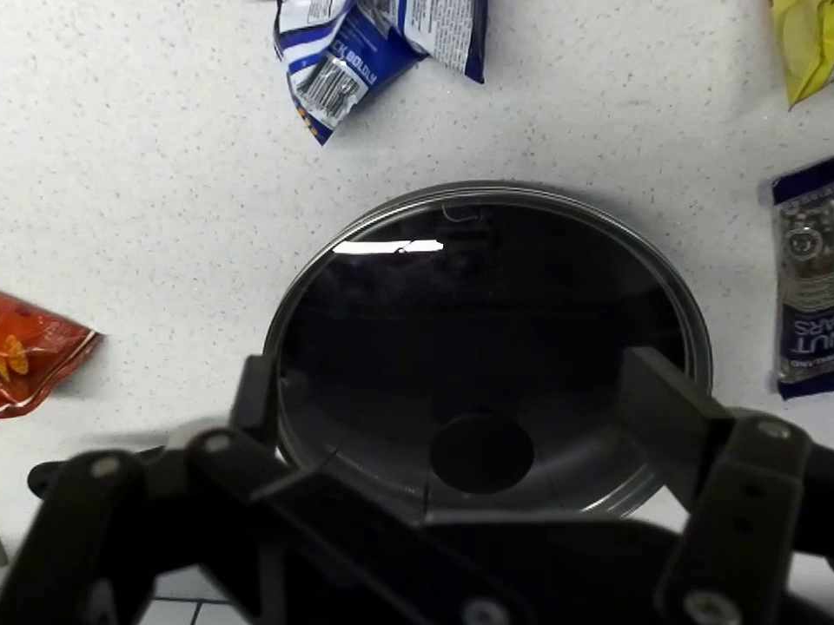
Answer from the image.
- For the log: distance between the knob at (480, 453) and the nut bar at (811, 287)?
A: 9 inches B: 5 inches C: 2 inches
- A
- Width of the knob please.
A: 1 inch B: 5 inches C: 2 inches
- C
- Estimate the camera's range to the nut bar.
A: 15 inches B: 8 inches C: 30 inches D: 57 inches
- A
